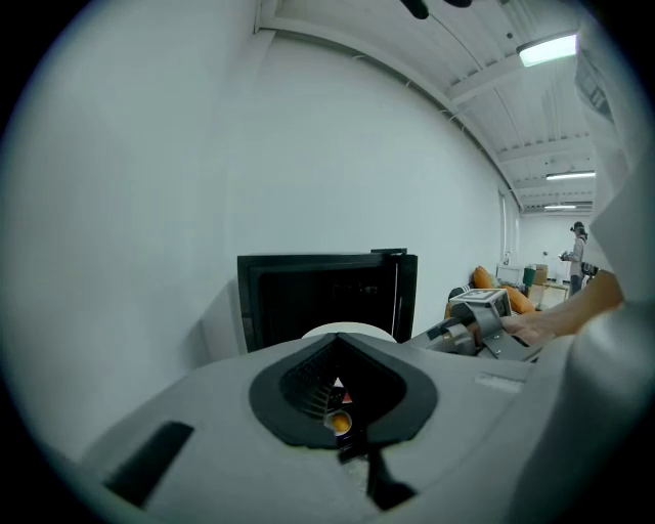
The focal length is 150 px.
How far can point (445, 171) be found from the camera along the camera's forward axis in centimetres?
111.2

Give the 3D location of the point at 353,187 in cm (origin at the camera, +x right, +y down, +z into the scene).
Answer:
(12.4, -38.6, 76.8)

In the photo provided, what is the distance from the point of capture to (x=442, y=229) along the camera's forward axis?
1117mm

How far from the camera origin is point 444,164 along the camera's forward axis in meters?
1.104

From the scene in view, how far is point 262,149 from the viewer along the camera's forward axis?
1.896 feet

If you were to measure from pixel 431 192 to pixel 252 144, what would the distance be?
123.6 cm

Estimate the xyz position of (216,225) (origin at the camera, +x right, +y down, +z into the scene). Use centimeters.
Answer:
(-45.7, -14.1, 53.4)

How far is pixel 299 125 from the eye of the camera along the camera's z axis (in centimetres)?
62.7

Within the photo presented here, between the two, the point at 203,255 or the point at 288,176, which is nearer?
the point at 203,255

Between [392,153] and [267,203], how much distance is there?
2.805ft

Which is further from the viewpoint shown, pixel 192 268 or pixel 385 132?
pixel 385 132

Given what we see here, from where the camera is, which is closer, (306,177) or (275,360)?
(275,360)

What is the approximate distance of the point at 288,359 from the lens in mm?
72

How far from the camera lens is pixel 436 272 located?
112.5 centimetres

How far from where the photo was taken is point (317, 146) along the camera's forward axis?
0.675 metres

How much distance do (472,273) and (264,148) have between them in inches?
90.18

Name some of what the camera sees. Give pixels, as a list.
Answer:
- plate [348,328]

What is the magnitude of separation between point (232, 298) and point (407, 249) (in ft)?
3.364
